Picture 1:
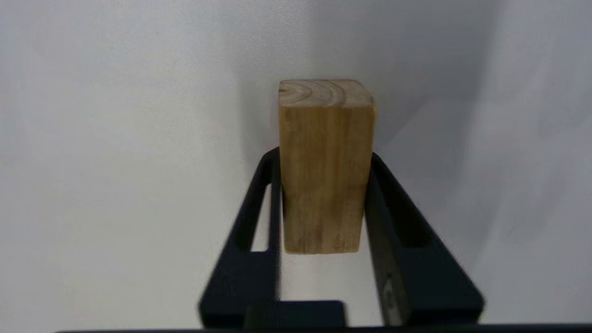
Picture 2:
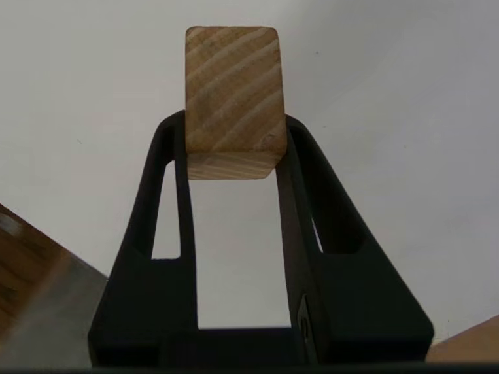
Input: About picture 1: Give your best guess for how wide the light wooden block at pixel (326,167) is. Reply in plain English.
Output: 0.028 meters, roughly.
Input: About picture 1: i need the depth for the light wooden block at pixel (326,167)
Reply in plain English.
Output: Maybe 0.093 meters.
